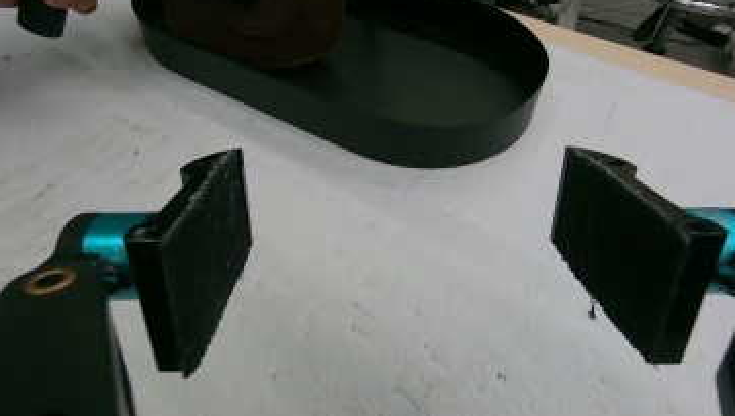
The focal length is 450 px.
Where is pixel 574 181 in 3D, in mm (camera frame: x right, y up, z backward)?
(49, 6, -106)

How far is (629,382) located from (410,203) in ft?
0.387

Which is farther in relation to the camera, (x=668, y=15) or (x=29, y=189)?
(x=668, y=15)

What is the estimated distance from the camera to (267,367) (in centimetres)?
17.0

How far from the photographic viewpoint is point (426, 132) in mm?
224

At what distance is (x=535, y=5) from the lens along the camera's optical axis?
5.608ft

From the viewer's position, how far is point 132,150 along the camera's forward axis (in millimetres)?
246

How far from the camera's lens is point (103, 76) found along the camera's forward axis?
0.292 meters

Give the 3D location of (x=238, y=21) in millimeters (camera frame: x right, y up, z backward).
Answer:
(-81, 118, -278)

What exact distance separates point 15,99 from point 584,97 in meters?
0.365

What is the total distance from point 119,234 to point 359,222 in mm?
141

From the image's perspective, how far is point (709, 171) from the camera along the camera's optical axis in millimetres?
249

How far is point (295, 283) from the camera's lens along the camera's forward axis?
19.4 cm

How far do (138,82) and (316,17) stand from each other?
12.5 cm

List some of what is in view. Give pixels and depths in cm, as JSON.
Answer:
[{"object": "black oval tray", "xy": [465, 109], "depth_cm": 28.0}]

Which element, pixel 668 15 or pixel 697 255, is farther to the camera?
pixel 668 15

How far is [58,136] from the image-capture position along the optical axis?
25.2cm

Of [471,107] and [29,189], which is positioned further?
[471,107]
